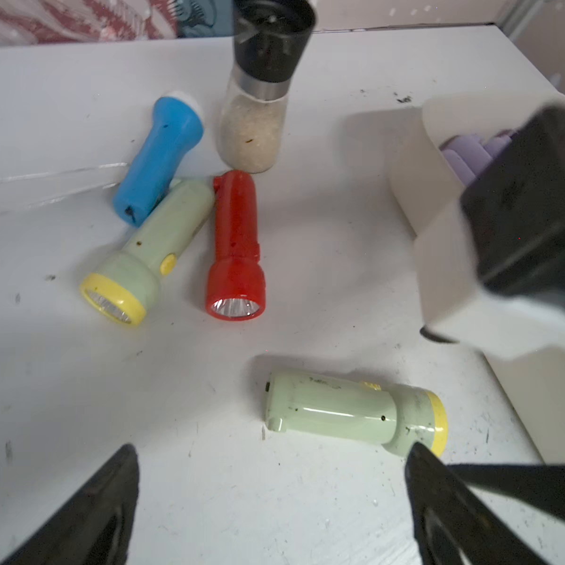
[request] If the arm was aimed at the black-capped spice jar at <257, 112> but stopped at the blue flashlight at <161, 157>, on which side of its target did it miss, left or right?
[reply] left
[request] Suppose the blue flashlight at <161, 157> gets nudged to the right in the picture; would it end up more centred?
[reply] yes
